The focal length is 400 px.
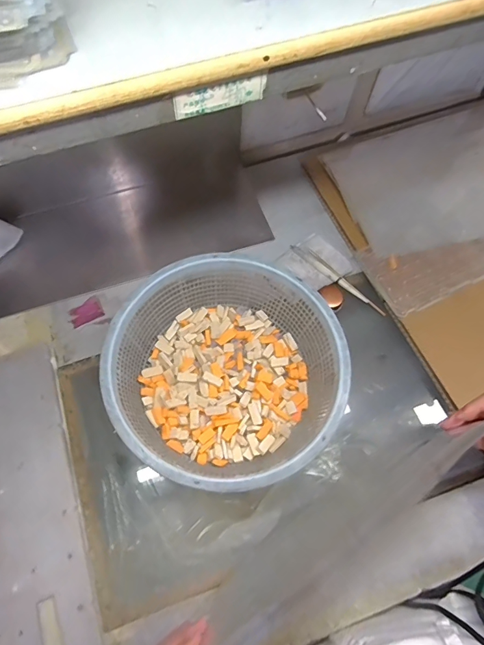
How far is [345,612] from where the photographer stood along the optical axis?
0.415 m

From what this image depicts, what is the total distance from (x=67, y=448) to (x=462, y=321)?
0.519 meters

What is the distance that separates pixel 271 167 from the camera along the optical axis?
2.166 ft

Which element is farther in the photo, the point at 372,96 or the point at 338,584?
the point at 372,96

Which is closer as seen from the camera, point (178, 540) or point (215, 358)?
point (178, 540)

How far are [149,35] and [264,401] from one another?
0.370m

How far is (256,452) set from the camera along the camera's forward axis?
0.461m

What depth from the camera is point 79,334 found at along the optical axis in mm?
535

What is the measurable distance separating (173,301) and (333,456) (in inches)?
10.63

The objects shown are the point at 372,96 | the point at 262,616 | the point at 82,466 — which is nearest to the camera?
the point at 262,616

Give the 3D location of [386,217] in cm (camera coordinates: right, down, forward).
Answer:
(23.4, -17.1, 66.5)

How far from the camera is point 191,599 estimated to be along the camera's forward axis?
40.9cm

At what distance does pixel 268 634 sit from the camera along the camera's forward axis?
406 mm

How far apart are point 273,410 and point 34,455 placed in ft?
0.926

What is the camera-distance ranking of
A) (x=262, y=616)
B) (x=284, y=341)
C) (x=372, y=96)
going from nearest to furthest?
(x=262, y=616), (x=284, y=341), (x=372, y=96)

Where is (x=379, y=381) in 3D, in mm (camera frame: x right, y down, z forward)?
(176, 76, 527)

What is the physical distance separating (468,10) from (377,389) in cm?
38.1

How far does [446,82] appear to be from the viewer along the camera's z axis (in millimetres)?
641

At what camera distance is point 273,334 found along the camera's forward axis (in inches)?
20.79

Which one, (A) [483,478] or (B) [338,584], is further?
(A) [483,478]

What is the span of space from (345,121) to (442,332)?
1.244 feet

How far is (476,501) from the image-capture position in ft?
1.532

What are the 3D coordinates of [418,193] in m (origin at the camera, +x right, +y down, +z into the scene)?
(0.285, -0.208, 0.666)
